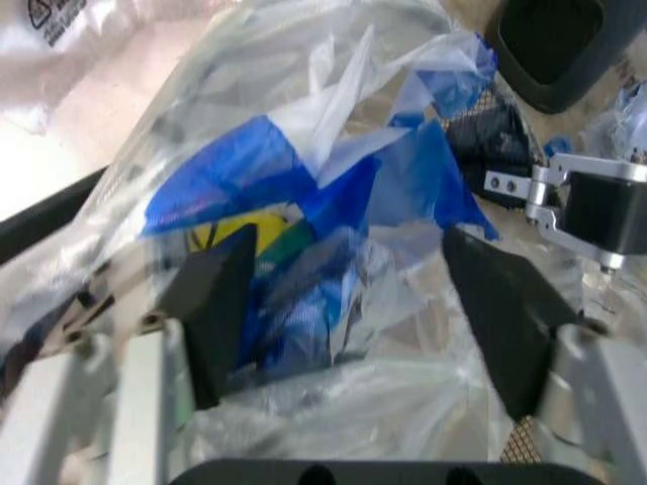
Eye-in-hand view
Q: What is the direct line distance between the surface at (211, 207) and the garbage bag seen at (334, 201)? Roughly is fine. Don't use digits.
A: Two inches
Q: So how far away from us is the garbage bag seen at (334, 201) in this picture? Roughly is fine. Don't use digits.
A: Five inches
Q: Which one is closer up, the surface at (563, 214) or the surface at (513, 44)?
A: The surface at (563, 214)
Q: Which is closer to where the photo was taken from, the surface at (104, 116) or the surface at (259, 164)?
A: The surface at (259, 164)
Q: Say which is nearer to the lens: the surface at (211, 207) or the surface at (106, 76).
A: The surface at (211, 207)
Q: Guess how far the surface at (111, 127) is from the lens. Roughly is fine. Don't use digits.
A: Sixteen inches
